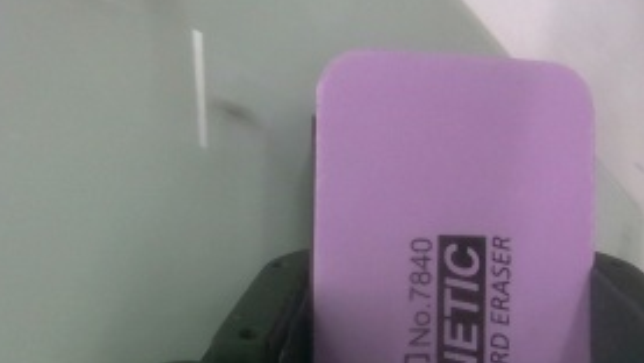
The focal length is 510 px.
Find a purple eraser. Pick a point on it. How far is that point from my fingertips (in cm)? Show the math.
Where the fingertips would meet: at (438, 289), depth: about 11.4 cm
Purple eraser: at (454, 226), depth: about 8.2 cm
Ahead = object depth - fingertip depth = 8.2 - 11.4 = -3.2 cm
Right of the fingertips: about 0.0 cm
Down from the fingertips: about -1.2 cm
Straight-line distance = sqrt(ahead^2 + right^2 + down^2) = sqrt((-3.2)^2 + 0.0^2 + (-1.2)^2) = 3.4 cm
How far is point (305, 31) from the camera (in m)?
0.113
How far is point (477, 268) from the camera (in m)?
0.081
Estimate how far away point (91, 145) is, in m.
0.096
